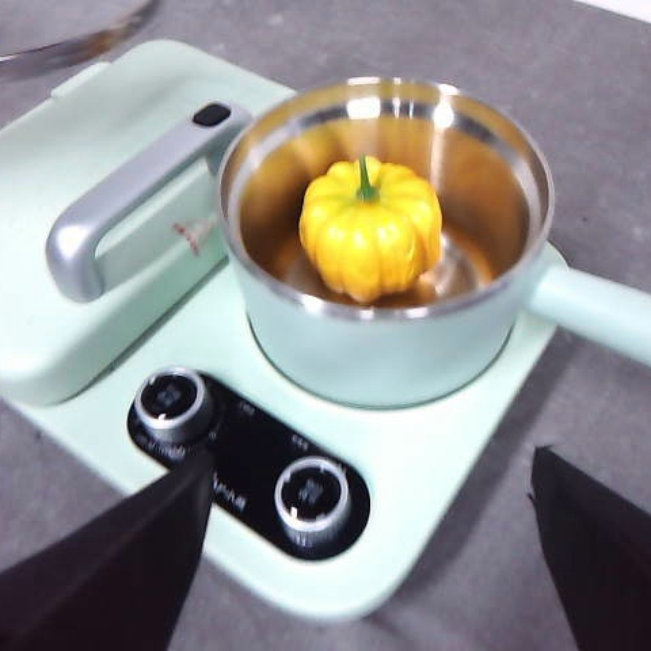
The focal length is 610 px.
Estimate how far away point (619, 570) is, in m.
0.086
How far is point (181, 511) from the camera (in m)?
0.103
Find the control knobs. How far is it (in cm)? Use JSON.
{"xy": [312, 494], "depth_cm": 26.8}
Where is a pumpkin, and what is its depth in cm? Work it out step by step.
Location: (372, 228)
Endpoints: (334, 164), (410, 286)
Apparent size = √((410 - 334)² + (286 - 164)²) = 144 px
Physical size ≈ 8.2 cm
Depth = focal length × physical size / apparent size = 610 × 8.2 / 144 = 34.7 cm
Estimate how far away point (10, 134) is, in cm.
38.2
